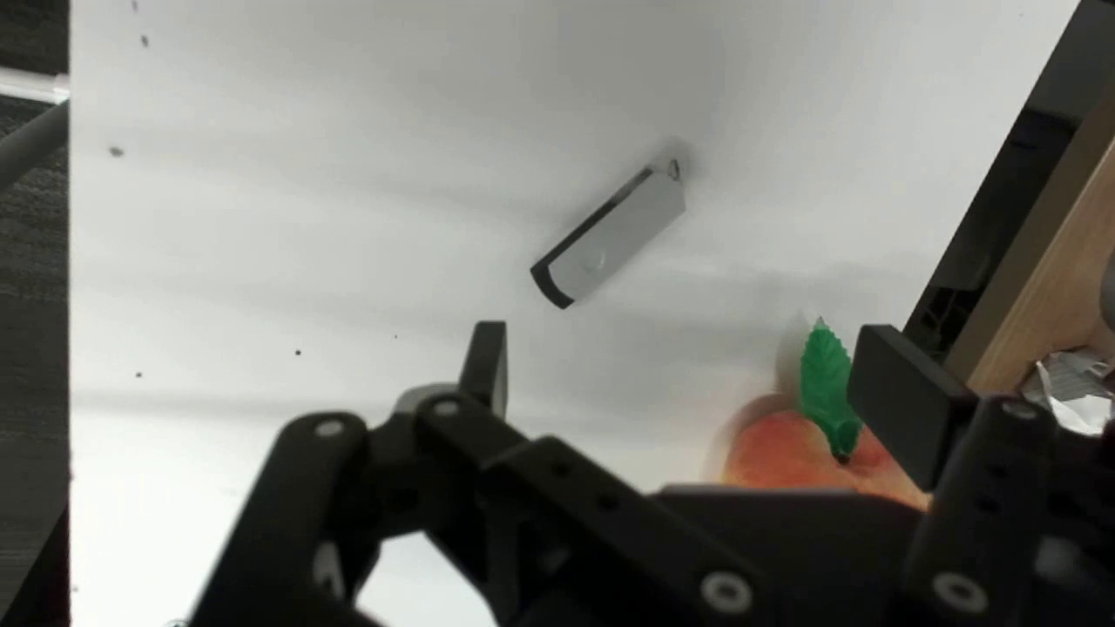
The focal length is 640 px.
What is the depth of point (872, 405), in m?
0.151
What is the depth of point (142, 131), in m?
0.164
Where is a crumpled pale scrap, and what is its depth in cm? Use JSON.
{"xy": [1077, 391], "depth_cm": 40.8}
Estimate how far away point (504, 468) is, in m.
0.090
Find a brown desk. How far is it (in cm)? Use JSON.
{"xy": [1049, 295], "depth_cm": 39.6}
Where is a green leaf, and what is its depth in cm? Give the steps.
Position in the image: (827, 383)
Edges: (813, 325), (839, 460)
Span in the image = √((839 − 813)² + (460 − 325)²) = 137 px
Real span ≈ 5.0 cm
Depth = focal length × real span ÷ span in the image = 640 × 5.0 ÷ 137 = 23.4 cm
